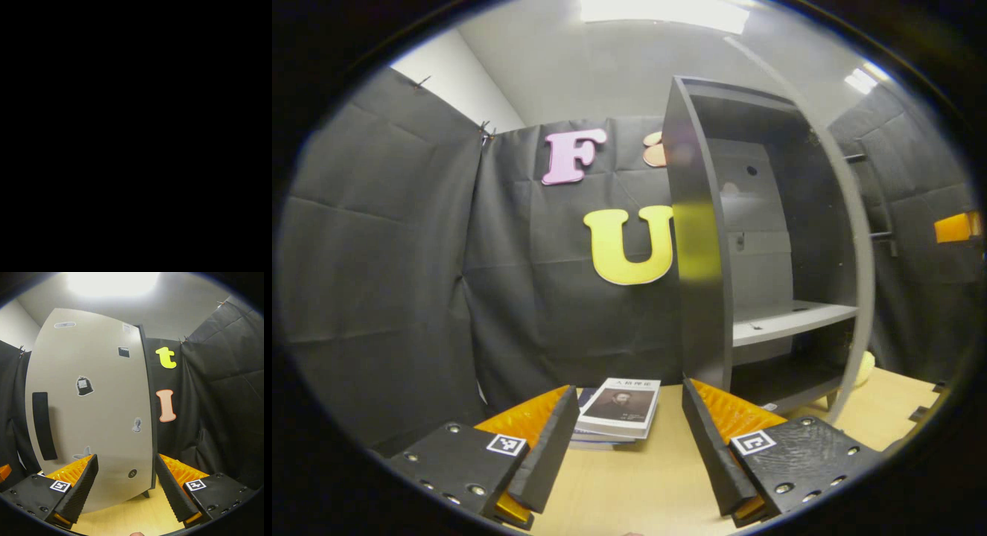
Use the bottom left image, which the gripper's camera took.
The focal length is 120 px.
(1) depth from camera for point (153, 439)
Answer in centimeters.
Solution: 36.0 cm.
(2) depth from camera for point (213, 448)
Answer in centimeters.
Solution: 72.2 cm.
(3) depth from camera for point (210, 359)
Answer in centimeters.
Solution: 64.4 cm.
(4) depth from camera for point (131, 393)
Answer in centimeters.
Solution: 31.4 cm.
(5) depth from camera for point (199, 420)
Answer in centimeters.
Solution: 91.1 cm.
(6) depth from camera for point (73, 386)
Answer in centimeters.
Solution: 20.9 cm.
